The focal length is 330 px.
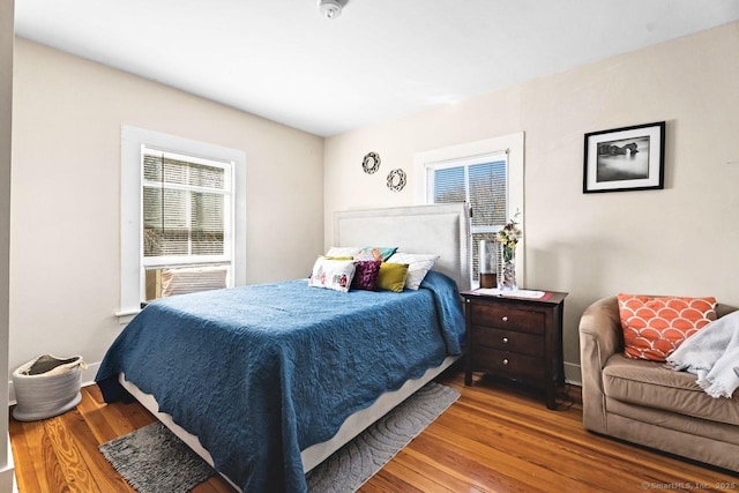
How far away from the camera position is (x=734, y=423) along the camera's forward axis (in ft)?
5.23

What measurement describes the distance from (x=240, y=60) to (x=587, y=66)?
9.01 feet

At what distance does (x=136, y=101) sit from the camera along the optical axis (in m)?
2.90

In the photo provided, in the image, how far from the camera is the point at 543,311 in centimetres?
234

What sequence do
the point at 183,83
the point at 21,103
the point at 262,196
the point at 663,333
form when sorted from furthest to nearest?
the point at 262,196 > the point at 183,83 > the point at 21,103 > the point at 663,333

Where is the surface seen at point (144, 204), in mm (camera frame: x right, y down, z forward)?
(-2020, -374, 3012)

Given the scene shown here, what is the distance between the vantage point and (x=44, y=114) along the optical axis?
8.06ft

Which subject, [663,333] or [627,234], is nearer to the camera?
[663,333]

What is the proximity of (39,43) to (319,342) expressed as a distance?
299 centimetres

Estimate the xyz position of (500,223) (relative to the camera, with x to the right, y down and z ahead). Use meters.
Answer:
(1.24, -0.22, 3.17)

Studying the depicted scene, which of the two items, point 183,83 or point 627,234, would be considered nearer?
point 627,234

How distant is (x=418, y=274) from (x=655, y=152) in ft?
6.30

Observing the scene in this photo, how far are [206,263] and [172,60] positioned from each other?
1831mm

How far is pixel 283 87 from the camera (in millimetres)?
3098

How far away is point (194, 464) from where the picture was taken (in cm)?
175

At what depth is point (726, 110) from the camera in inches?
86.0

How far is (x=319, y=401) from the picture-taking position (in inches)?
62.4

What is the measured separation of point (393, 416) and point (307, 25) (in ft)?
8.67

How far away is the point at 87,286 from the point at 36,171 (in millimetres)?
912

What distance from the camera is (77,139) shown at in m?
2.60

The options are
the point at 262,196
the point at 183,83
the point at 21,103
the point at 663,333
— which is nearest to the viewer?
the point at 663,333

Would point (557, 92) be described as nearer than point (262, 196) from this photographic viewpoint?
Yes

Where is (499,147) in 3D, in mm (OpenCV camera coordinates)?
(1203, -919, 3100)
